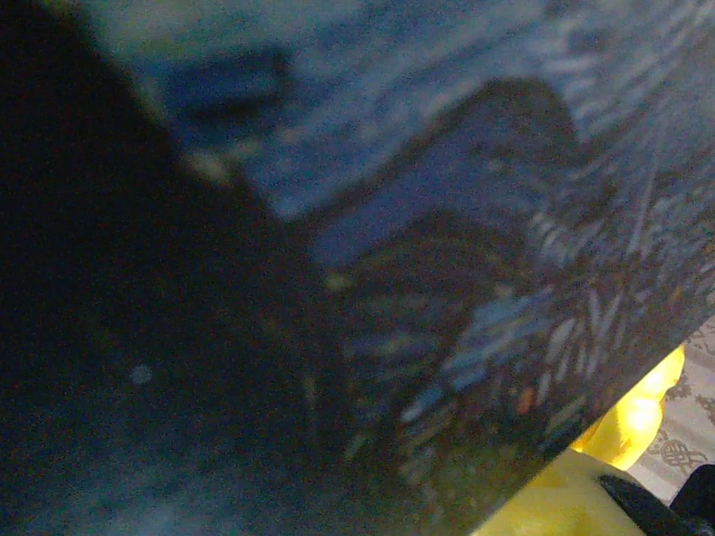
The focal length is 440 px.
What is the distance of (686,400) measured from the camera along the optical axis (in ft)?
1.699

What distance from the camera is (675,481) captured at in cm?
50.3

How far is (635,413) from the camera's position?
31.6 centimetres

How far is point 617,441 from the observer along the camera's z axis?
327 mm

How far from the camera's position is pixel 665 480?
20.02 inches

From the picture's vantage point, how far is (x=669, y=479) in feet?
1.660
